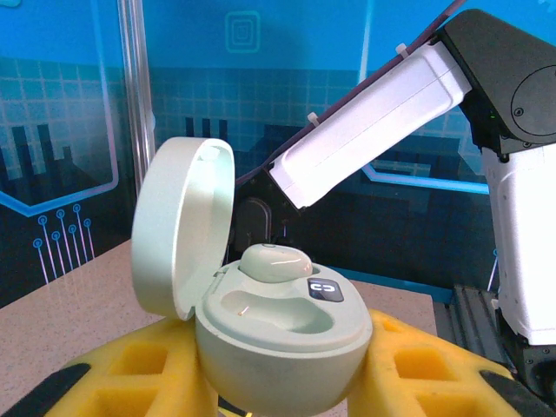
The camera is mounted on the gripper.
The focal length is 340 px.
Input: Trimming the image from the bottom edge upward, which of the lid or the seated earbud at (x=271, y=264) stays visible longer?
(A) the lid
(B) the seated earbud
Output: (A) the lid
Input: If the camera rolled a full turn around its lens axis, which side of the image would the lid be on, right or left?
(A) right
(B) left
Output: (B) left
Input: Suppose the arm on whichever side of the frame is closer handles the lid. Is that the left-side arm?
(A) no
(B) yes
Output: (B) yes
